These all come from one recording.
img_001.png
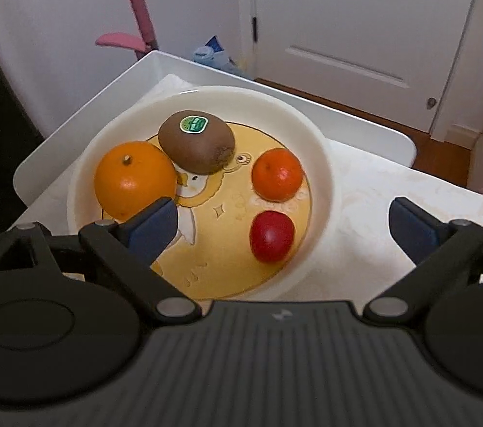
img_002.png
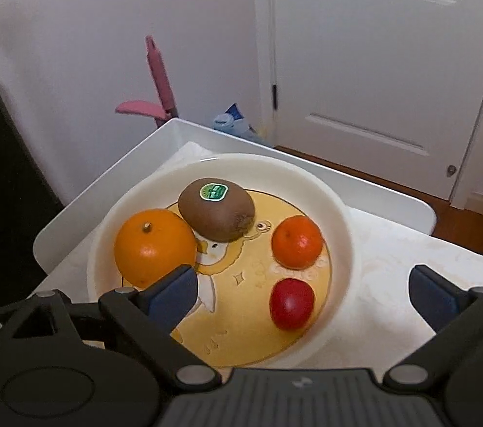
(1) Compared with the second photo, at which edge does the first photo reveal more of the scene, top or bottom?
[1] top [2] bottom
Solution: [2]
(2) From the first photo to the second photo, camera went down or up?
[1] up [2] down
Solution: [1]
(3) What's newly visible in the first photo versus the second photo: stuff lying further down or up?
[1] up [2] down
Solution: [2]
